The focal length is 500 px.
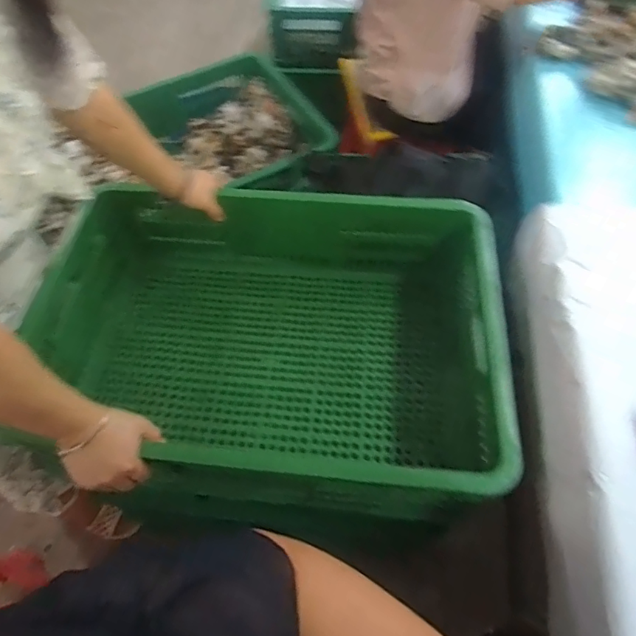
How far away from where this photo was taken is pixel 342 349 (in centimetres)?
83.0

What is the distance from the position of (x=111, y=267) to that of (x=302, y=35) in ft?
3.526

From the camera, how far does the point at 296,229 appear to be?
901 millimetres

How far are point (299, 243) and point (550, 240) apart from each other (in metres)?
0.428

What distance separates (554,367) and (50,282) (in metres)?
0.662

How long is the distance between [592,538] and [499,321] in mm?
248

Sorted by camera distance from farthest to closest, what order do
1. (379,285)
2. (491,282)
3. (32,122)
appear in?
(379,285) > (491,282) > (32,122)

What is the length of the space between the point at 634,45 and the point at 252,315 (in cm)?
76.5

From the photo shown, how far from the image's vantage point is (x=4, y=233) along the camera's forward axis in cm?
45.6

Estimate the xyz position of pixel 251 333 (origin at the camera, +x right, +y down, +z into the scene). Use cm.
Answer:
(-11.3, 2.4, 85.0)

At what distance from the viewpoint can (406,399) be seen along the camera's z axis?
77.8 centimetres

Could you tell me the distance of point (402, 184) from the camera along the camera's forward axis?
2.802 ft

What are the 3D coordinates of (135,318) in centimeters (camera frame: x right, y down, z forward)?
(-31.5, -0.2, 85.7)

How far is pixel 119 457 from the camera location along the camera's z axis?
21.67 inches

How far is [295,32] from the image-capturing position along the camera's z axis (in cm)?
148.5

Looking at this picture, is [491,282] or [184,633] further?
[491,282]

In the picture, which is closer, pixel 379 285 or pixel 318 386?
pixel 318 386

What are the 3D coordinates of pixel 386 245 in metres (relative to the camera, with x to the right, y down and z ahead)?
(0.120, -0.130, 0.879)

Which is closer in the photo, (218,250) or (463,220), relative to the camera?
(463,220)

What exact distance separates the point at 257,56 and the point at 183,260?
1.936 feet

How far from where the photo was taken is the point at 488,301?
653 millimetres

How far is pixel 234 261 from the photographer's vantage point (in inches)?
36.57

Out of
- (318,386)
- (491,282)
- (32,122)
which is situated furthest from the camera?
(318,386)
